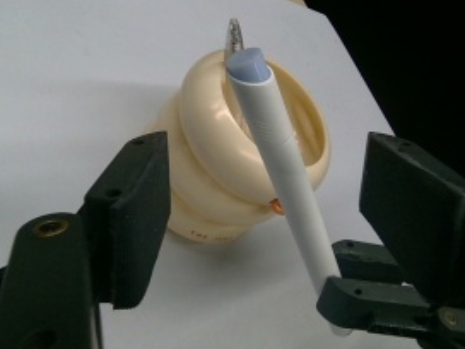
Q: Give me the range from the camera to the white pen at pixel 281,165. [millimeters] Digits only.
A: 119
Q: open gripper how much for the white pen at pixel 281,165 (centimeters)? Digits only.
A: 1.2
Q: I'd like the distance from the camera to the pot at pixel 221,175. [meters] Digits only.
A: 0.191
